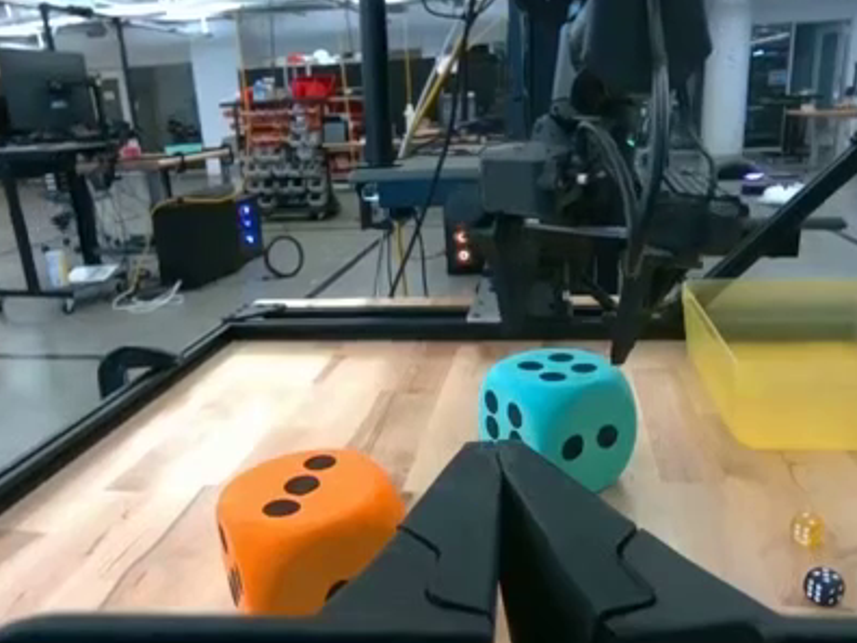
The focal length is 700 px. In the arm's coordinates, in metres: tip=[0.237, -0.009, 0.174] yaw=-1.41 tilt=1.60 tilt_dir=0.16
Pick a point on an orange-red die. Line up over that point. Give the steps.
Orange-red die: pixel (308, 512)
Where the gripper would land: below the picture
Offset right in the picture: about -0.073 m
Offset up in the picture: about 0.178 m
Picture right, in the arm's axes = (cos(yaw), sin(yaw)) = (cos(-1.41), sin(-1.41)) = (0.160, -0.987)
Picture up, in the arm's axes = (-sin(yaw), cos(yaw)) = (0.987, 0.160)
Move = offset right * picture right + offset up * picture up = -0.073 * (0.160, -0.987) + 0.178 * (0.987, 0.160) = (0.164, 0.101) m
Goal = tip + move = (0.237, -0.009) + (0.164, 0.101) = (0.401, 0.092) m
Distance to move = sqrt(0.164^2 + 0.101^2) = 0.193 m
Lined up to begin with (within 0.02 m)? 0.193 >= 0.02, so no
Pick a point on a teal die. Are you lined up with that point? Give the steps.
Teal die: pixel (559, 405)
Where the gripper would land: below the picture
Offset right in the picture: about 0.060 m
Offset up in the picture: about 0.300 m
Picture right, in the arm's axes = (cos(yaw), sin(yaw)) = (cos(-1.41), sin(-1.41)) = (0.160, -0.987)
Picture up, in the arm's axes = (-sin(yaw), cos(yaw)) = (0.987, 0.160)
Move = offset right * picture right + offset up * picture up = 0.060 * (0.160, -0.987) + 0.300 * (0.987, 0.160) = (0.306, -0.011) m
Goal = tip + move = (0.237, -0.009) + (0.306, -0.011) = (0.543, -0.020) m
Distance to move = sqrt(0.306^2 + (-0.011)^2) = 0.306 m
Lined up (within 0.02 m)? 0.306 >= 0.02, so no
